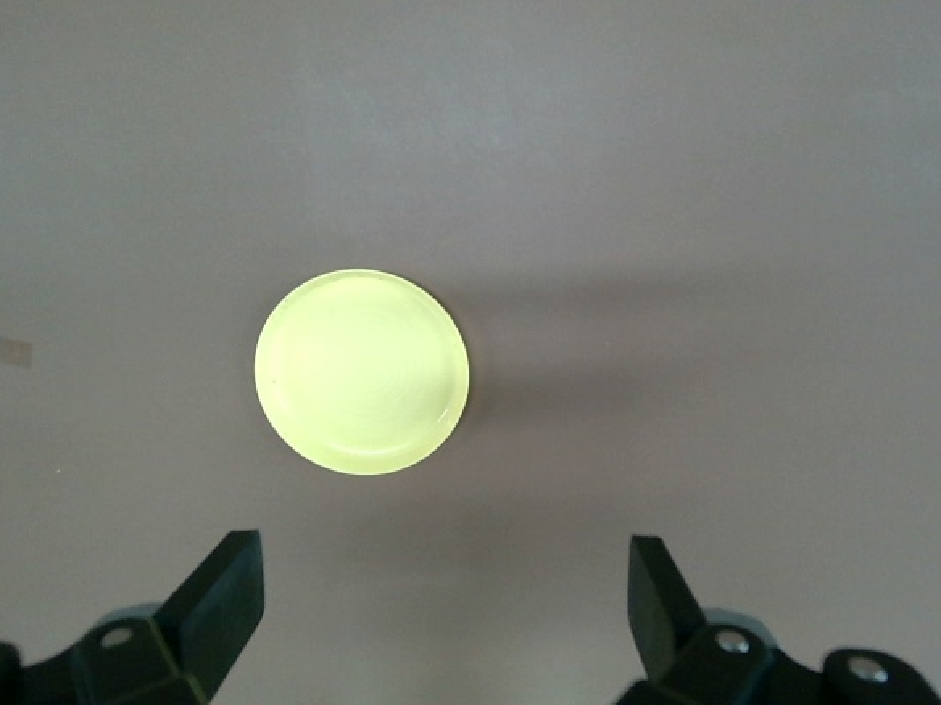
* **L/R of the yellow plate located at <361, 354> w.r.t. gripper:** left
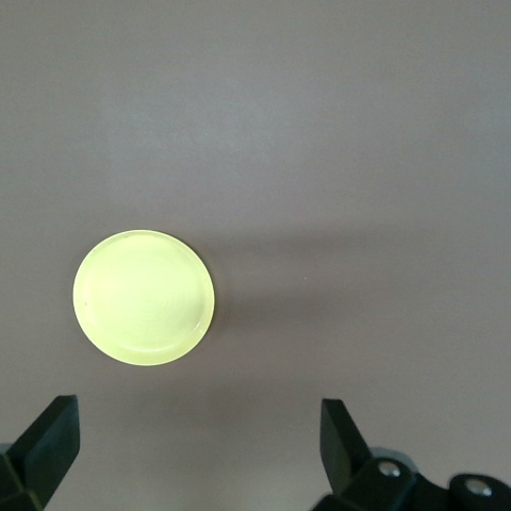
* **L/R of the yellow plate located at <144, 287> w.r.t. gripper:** left
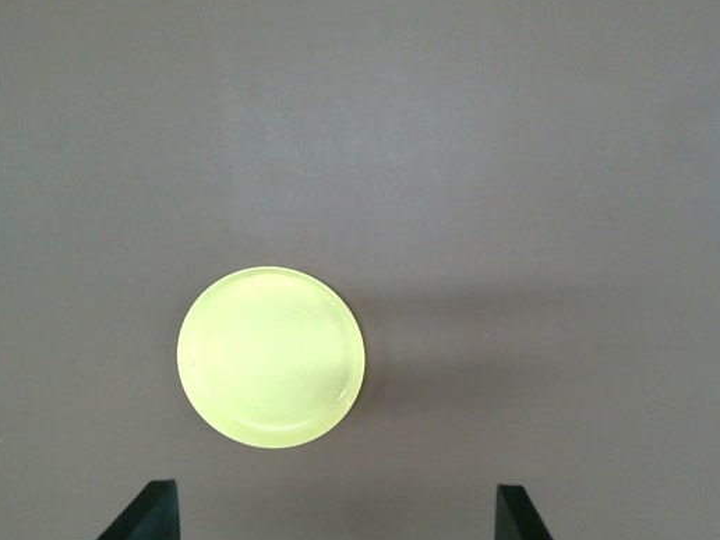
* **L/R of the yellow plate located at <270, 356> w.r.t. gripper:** left
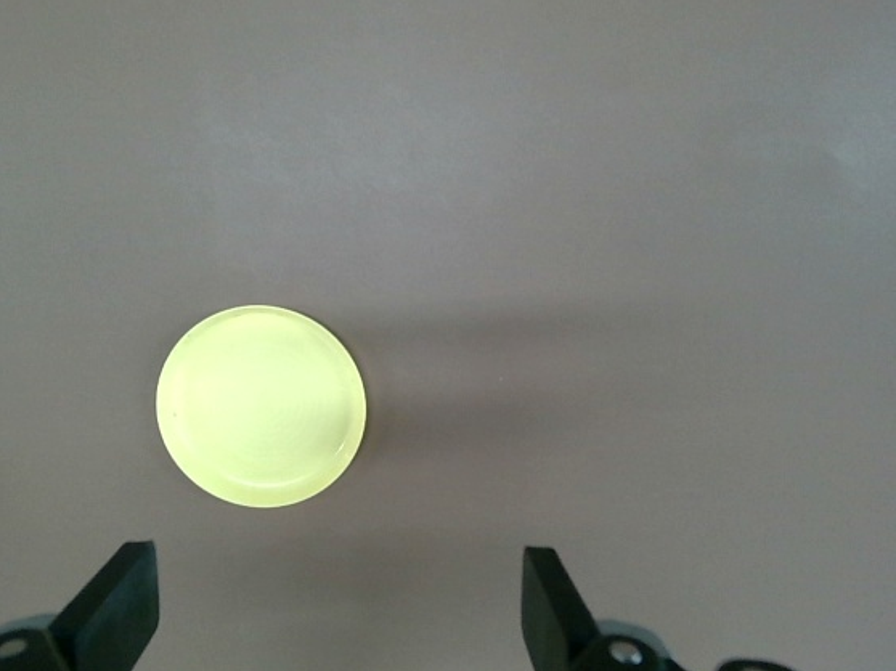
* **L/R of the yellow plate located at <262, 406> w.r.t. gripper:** left
